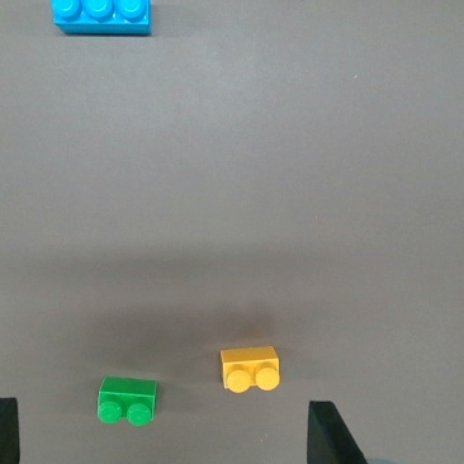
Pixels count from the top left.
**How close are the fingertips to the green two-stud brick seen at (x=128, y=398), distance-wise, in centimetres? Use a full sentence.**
Distance from the claw tips to the green two-stud brick seen at (x=128, y=398) is estimated at 40.4 cm.

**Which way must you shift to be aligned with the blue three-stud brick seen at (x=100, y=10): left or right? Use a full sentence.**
In the photo, the blue three-stud brick seen at (x=100, y=10) is found to the left of the gripper.

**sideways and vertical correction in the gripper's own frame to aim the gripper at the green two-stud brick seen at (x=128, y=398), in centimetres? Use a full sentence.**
It's 6.5 cm to the left and 16.1 cm down in the gripper's frame.

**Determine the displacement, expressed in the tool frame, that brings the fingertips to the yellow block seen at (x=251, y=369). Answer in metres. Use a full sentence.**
You'd move 0.070 m to the right, 0.129 m down and 0.368 m forward.

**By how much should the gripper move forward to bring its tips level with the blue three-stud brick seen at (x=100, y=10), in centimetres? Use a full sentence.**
The approach-axis offset between the TCP and the blue three-stud brick seen at (x=100, y=10) is 33.0 cm.

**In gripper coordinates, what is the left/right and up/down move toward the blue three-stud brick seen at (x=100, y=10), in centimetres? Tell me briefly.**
Go 8.3 cm to the left and 24.2 cm up.

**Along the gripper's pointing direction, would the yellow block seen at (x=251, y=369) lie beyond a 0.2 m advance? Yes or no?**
Yes.

